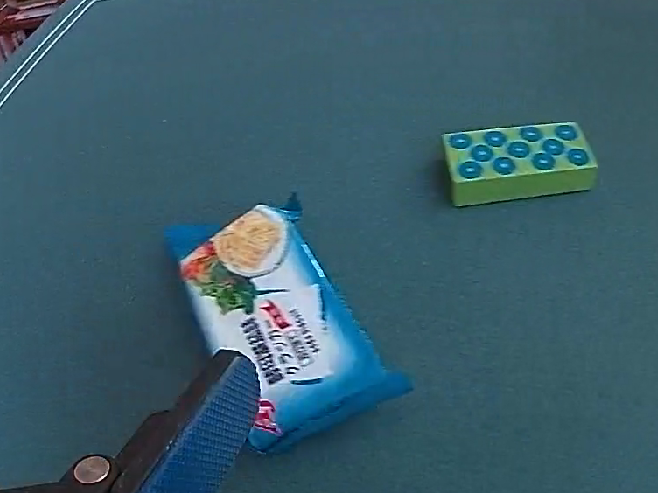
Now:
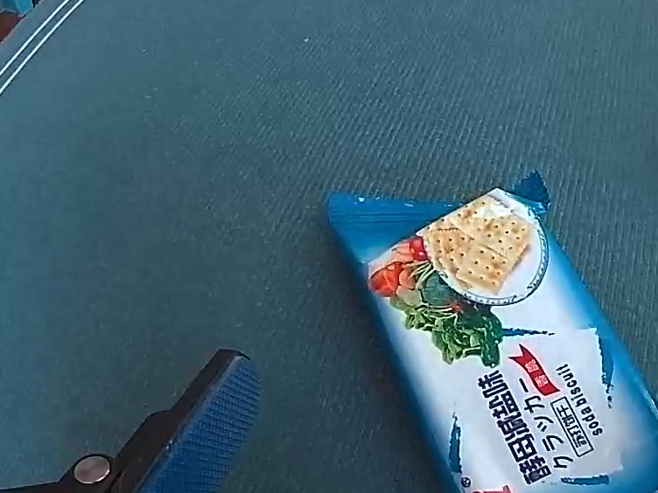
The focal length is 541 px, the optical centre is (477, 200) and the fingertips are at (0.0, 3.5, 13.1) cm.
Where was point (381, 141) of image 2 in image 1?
[209, 185]
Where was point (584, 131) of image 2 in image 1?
[355, 160]
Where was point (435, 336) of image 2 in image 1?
[217, 299]
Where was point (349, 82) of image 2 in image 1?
[193, 145]
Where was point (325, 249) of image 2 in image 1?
[168, 262]
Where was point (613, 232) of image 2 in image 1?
[360, 229]
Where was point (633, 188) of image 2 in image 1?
[384, 196]
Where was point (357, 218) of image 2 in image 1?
[182, 236]
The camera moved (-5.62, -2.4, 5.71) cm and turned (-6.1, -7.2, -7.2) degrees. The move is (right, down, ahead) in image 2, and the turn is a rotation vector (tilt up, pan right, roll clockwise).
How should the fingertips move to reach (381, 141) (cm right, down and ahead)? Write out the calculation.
Same point in image 1: (209, 185)
Lens distortion: too large to triangulate
Depth ≈ 17.0 cm
Right of the camera = (x − centre x) × depth ÷ focal length = (381 − 477) × 17.0 ÷ 541 = -3.0 cm
Down from the camera = (y − centre y) × depth ÷ focal length = (141 − 200) × 17.0 ÷ 541 = -1.9 cm
From the fingertips = (right, down, depth) − fingertips = (-3.0, -1.9, 17.0) − (0.0, 3.5, 13.1) = (-3.0, -5.4, 3.9) cm
Would the fingertips close on that exact spot? no
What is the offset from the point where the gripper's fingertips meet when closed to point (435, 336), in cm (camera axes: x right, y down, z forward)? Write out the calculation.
Same point in image 1: (217, 299)
Lens distortion: too large to triangulate
Depth ≈ 11.0 cm
Right of the camera = (x − centre x) × depth ÷ focal length = (435 − 477) × 11.0 ÷ 541 = -0.9 cm
Down from the camera = (y − centre y) × depth ÷ focal length = (336 − 200) × 11.0 ÷ 541 = 2.8 cm
From the fingertips = (right, down, depth) − fingertips = (-0.9, 2.8, 11.0) − (0.0, 3.5, 13.1) = (-0.9, -0.7, -2.1) cm
Would the fingertips close on that exact spot? maybe
